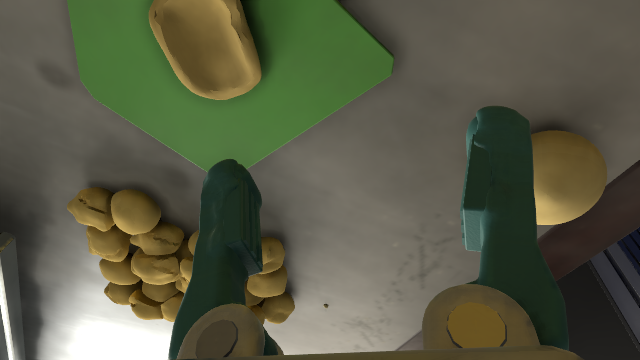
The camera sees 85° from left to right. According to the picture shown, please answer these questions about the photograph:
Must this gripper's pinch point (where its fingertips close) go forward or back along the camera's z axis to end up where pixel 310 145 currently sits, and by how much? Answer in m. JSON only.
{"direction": "forward", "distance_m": 0.061}

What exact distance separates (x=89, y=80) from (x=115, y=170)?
0.196ft

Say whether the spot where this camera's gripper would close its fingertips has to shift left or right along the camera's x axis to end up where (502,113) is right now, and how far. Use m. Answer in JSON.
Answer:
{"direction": "right", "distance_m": 0.039}

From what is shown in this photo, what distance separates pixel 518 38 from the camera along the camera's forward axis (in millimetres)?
140

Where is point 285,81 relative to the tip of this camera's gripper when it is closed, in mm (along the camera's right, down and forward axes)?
(-27, -37, 36)

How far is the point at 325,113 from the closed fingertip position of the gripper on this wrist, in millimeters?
51

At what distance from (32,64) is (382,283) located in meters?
0.241

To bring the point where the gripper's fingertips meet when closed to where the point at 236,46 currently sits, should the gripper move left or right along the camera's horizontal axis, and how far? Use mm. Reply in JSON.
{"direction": "left", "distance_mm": 46}

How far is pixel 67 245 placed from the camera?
0.868 ft

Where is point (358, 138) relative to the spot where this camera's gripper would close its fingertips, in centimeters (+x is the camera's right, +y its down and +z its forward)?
(0.8, -1.4, 5.5)

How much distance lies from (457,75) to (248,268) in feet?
0.386

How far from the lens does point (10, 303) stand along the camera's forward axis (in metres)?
0.267

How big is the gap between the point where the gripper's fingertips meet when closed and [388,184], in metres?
0.077

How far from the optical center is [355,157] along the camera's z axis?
0.185m

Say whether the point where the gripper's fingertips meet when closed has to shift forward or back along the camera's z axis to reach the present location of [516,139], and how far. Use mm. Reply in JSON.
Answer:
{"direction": "back", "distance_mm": 30}

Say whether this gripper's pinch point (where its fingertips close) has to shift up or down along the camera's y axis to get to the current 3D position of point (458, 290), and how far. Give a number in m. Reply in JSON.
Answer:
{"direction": "down", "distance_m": 0.028}

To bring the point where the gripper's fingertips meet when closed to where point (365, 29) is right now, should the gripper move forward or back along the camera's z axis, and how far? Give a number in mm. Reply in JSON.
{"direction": "forward", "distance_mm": 19}

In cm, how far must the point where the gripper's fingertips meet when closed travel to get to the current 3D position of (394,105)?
5.5

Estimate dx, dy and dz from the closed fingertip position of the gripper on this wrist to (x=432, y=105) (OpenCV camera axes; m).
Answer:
(0.040, -0.027, 0.039)

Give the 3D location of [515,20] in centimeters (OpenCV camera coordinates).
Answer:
(7.5, -6.2, 13.6)
